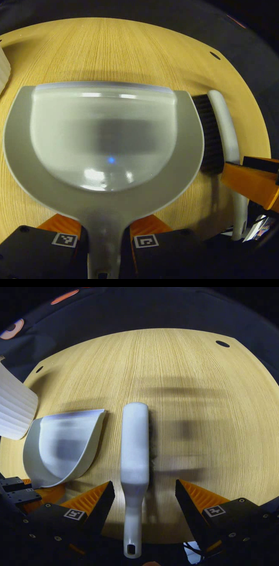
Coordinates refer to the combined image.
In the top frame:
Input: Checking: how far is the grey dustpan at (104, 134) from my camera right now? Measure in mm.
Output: 148 millimeters
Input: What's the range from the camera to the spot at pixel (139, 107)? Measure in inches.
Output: 6.4 inches
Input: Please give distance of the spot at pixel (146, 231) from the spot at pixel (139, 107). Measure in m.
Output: 0.145 meters
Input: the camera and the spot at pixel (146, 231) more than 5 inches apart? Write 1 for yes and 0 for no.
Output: 0
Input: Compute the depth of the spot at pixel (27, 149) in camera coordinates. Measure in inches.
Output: 4.3 inches
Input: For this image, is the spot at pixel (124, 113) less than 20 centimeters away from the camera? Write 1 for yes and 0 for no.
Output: 1
